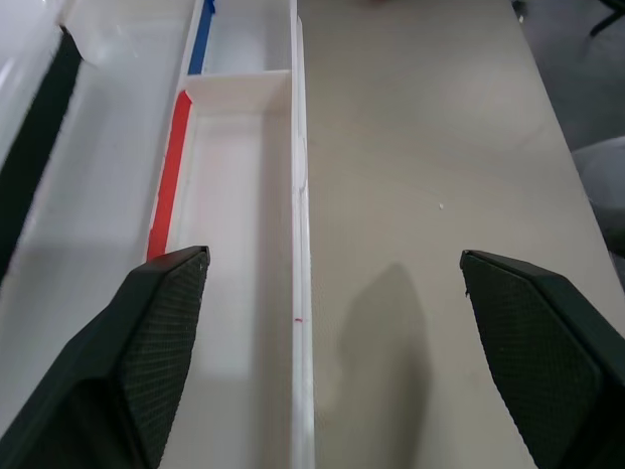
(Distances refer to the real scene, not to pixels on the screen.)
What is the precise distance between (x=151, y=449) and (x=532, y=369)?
0.068 metres

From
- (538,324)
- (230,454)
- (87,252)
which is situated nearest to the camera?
(538,324)

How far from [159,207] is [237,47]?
0.093 m

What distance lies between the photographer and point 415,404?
0.106 m

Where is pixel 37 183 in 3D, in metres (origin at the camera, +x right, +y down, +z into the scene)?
(-0.094, -0.017, 0.134)

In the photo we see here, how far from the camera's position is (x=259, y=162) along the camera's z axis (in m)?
0.145

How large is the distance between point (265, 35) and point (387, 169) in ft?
0.297

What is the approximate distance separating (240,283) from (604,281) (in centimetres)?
11.6

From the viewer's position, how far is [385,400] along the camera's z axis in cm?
10.6

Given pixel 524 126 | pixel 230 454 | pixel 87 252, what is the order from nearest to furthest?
pixel 230 454 → pixel 87 252 → pixel 524 126

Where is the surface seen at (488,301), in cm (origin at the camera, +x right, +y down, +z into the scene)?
(3.9, 1.5, 9.0)

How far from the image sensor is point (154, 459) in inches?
2.65

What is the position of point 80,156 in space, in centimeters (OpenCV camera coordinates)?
(-8.5, -2.8, 14.3)

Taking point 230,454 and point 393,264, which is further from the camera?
point 393,264

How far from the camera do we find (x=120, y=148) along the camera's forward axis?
5.78 inches

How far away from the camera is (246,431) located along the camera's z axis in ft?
0.326

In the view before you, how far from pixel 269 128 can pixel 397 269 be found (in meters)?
0.072

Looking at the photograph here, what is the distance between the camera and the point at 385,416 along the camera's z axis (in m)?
0.104

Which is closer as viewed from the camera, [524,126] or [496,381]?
[496,381]

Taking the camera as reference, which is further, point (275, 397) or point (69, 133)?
point (69, 133)

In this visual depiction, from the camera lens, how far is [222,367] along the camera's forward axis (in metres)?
0.108

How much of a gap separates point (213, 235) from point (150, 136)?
5.2 centimetres

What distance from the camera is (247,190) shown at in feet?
0.454
